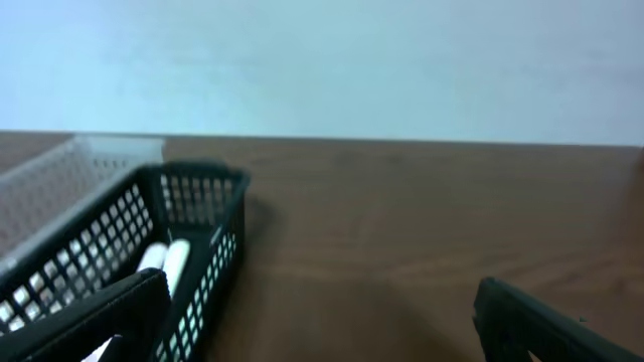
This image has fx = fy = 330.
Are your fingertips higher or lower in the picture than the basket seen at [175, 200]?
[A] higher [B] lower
B
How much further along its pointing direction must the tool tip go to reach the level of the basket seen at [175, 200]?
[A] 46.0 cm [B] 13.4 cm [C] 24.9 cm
C
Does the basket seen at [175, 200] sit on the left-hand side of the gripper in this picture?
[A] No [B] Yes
B
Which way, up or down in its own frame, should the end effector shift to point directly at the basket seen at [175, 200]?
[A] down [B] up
A
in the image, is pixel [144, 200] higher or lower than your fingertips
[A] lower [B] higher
B
